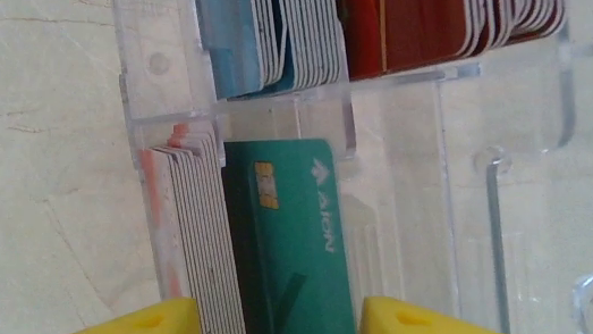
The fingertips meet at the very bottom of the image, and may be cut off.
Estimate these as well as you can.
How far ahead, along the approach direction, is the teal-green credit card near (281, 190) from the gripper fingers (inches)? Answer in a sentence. Projected onto the approach axis, the distance from the fingertips to the teal-green credit card near (281, 190) comes to 0.7 in.
